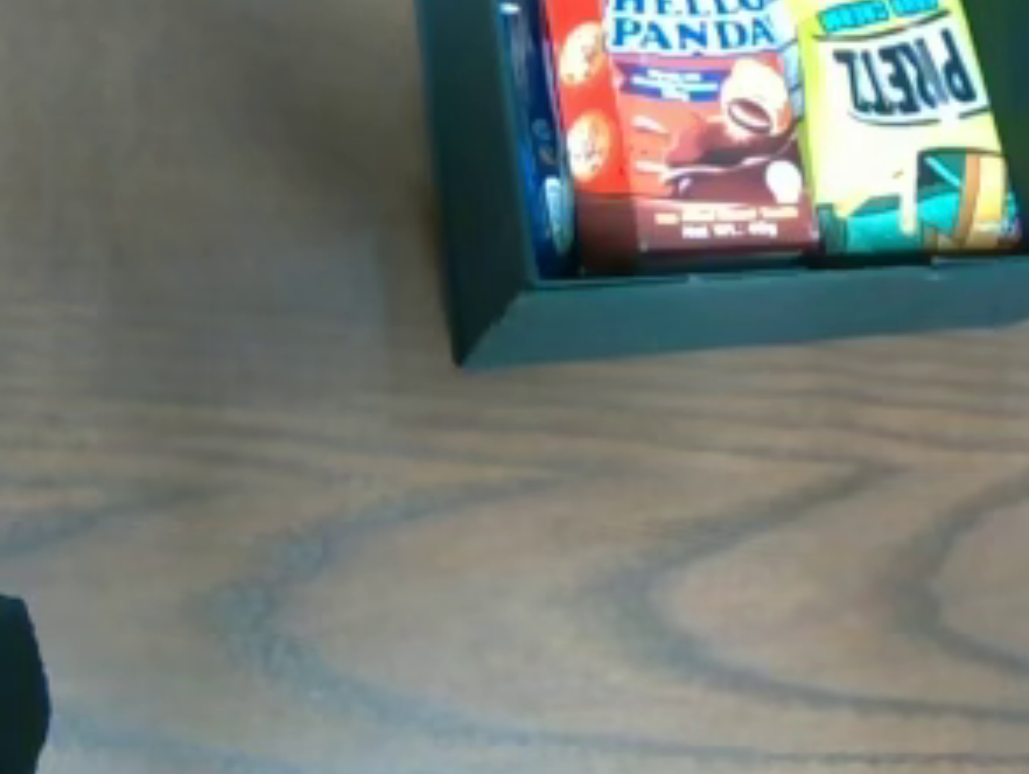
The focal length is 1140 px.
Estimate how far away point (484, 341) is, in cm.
32.2
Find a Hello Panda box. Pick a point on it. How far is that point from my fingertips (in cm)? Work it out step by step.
Where the fingertips would meet: at (544, 660), depth ≈ 9.5 cm
Hello Panda box: at (666, 43), depth ≈ 35.2 cm
Ahead = object depth − fingertip depth = 35.2 − 9.5 = 25.7 cm
Right of the fingertips ≈ 3.5 cm
Down from the fingertips ≈ -10.0 cm
Straight-line distance = √(ahead² + right² + down²) = √(25.7² + 3.5² + (-10.0)²) = 27.8 cm
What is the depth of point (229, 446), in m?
0.326
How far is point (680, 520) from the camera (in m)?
0.353
